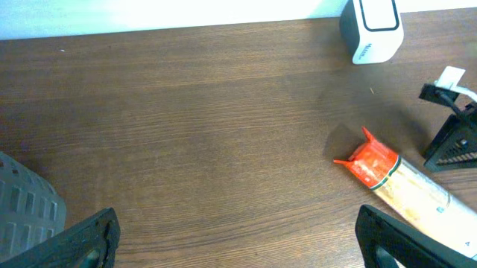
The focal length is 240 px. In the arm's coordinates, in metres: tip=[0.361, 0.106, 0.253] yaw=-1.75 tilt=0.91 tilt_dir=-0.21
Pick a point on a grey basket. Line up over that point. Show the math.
Grey basket: pixel (32, 205)
Where the gripper would land: (228, 243)
Error right in the picture ≈ -0.214 m
Error up in the picture ≈ 0.031 m
Picture right, in the arm's axes = (cos(yaw), sin(yaw)) = (cos(-1.75), sin(-1.75)) = (-0.178, -0.984)
Picture up, in the arm's axes = (-sin(yaw), cos(yaw)) = (0.984, -0.178)
Move = error right × picture right + error up × picture up = -0.214 × (-0.178, -0.984) + 0.031 × (0.984, -0.178) = (0.069, 0.205) m
Goal = tip + move = (0.361, 0.106) + (0.069, 0.205) = (0.430, 0.311) m
Distance to move = √(0.069² + 0.205²) = 0.216 m
Lined up to begin with (within 0.02 m)? 0.216 ≥ 0.02, so no
